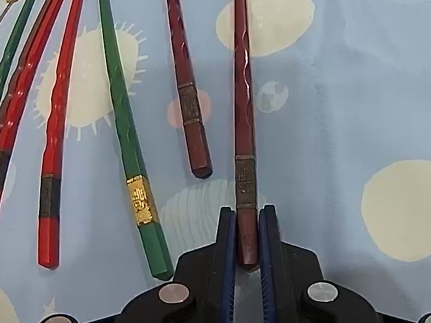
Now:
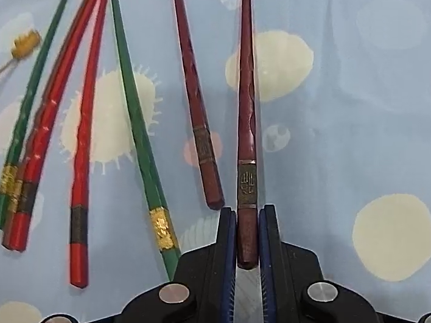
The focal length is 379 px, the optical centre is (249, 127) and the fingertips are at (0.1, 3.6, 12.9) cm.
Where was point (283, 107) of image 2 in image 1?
[281, 62]
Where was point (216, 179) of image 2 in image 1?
[203, 142]
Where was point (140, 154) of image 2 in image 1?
[119, 118]
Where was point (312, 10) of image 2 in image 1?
out of view
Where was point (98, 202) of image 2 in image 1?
[72, 171]
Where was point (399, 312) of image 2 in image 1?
[403, 308]
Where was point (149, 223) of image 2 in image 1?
[126, 193]
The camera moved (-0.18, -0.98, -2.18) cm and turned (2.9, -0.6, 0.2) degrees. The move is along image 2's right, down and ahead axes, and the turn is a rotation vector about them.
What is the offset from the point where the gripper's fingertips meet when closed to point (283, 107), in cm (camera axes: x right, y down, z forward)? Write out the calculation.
Same point in image 1: (281, 62)
Lens distortion: small
Without the rotation = (281, 62) rotated by (-2.9, 0.6, -0.2) degrees = (285, 81)
Disparity in y = 81 - 107 = -26 px
Pixels from centre = 81 - 127 = -46 px
Depth = (focal length · move down - pixels from centre · move ahead) / disparity = (379 · (-0.98) - (-46) · (-2.18)) / (-26) = (-371.42 - 100.28) / (-26) = -471.7 / (-26) = 18.1 cm
Right of the camera = (x - centre x) · depth / focal length = (283 - 249) · 18.1 / 379 = 1.6 cm
Down from the camera = (y - centre y) · depth / focal length = (107 - 127) · 18.1 / 379 = -1.0 cm
From the fingertips = (right, down, depth) - fingertips = (1.6, -1.0, 18.1) - (0.1, 3.6, 12.9) = (1.5, -4.6, 5.2) cm
Would closing now pinch that exact spot? no
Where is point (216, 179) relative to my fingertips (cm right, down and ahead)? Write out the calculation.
Same point in image 1: (203, 142)
Lens distortion: small
Without the rotation = (203, 142) rotated by (-2.9, 0.6, -0.2) degrees = (207, 161)
Disparity in y = 161 - 179 = -18 px
Pixels from centre = 161 - 127 = 34 px
Depth = (focal length · move down - pixels from centre · move ahead) / disparity = (379 · (-0.98) - 34 · (-2.18)) / (-18) = (-371.42 - (-74.12)) / (-18) = -297.3 / (-18) = 16.5 cm
Right of the camera = (x - centre x) · depth / focal length = (216 - 249) · 16.5 / 379 = -1.4 cm
Down from the camera = (y - centre y) · depth / focal length = (179 - 127) · 16.5 / 379 = 2.3 cm
From the fingertips = (right, down, depth) - fingertips = (-1.4, 2.3, 16.5) - (0.1, 3.6, 12.9) = (-1.5, -1.3, 3.6) cm
Would closing now pinch that exact spot? no
